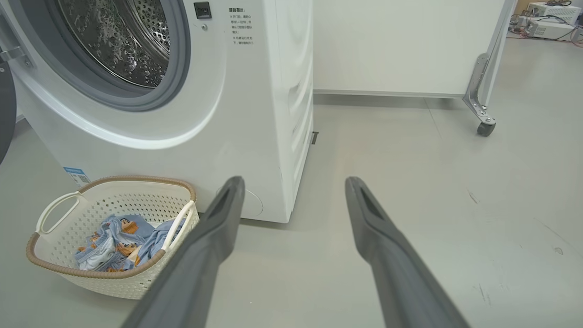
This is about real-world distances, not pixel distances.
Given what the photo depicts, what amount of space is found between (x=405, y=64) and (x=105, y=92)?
92.4cm

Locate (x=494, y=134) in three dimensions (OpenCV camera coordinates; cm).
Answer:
(68.0, -10.0, 87.1)

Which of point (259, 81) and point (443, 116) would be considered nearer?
point (259, 81)

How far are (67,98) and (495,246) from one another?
937 mm

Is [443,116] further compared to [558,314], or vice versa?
[443,116]

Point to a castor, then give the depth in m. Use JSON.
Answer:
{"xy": [484, 127], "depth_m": 0.857}

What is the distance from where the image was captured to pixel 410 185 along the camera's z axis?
2.315 ft

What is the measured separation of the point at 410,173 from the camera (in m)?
0.742

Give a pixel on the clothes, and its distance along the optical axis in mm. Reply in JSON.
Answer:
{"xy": [117, 237], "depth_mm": 513}

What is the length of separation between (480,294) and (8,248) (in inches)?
42.05

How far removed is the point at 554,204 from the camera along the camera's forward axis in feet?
2.073

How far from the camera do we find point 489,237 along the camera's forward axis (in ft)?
1.886

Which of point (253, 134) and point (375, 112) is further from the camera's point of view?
point (375, 112)

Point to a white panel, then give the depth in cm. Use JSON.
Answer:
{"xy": [394, 35], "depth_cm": 88.4}

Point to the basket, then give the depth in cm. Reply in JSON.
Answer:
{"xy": [107, 182], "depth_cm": 56.5}

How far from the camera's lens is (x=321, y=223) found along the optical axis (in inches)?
24.43

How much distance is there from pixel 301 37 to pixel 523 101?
1.041 m

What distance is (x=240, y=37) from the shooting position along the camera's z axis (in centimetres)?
34.1

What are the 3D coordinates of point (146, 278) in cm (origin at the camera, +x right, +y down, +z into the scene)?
(-23.5, 18.6, 41.0)

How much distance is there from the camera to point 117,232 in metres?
0.517

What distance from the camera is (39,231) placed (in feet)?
1.496
